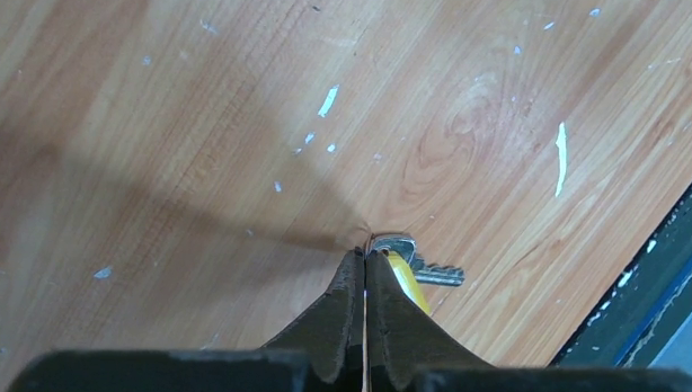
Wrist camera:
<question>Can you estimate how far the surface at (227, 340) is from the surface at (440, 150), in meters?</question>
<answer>about 0.088 meters</answer>
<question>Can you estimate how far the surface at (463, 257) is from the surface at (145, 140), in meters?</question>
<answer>about 0.122 meters</answer>
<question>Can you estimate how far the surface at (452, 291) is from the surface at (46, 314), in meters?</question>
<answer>about 0.135 meters</answer>
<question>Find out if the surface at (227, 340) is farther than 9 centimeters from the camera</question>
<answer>yes</answer>
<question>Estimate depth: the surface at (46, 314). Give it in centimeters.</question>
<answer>about 11.9 centimeters</answer>
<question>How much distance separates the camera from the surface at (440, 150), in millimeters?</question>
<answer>about 155 millimeters</answer>
